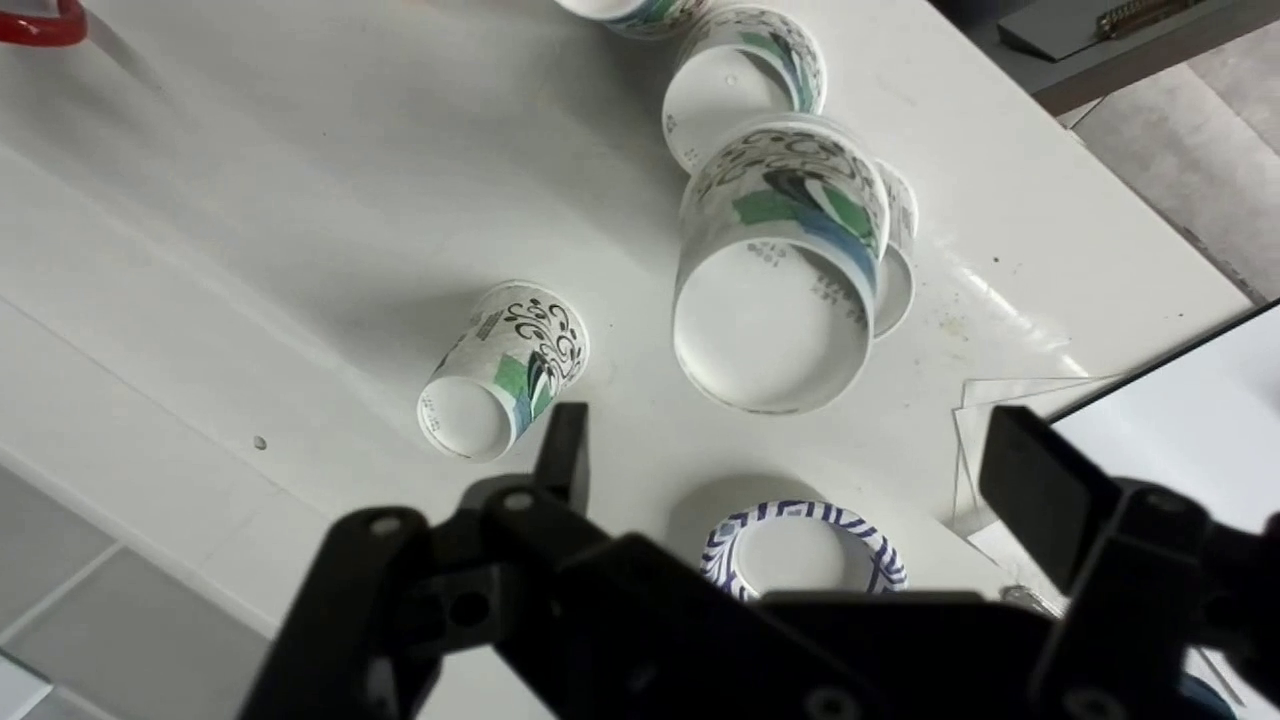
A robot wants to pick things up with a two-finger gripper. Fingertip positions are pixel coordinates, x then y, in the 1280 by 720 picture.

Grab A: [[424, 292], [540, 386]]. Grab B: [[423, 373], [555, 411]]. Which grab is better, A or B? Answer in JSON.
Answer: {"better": "B", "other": "slips"}

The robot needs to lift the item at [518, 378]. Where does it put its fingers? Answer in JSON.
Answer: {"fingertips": [[432, 343], [548, 428]]}

